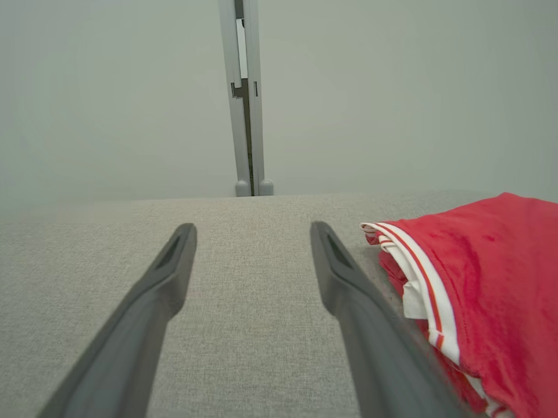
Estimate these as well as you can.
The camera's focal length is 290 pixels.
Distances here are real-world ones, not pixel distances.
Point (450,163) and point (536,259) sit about 68.2 cm from each other.
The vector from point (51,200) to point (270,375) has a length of 98.9 cm.
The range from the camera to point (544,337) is 18.1 cm.
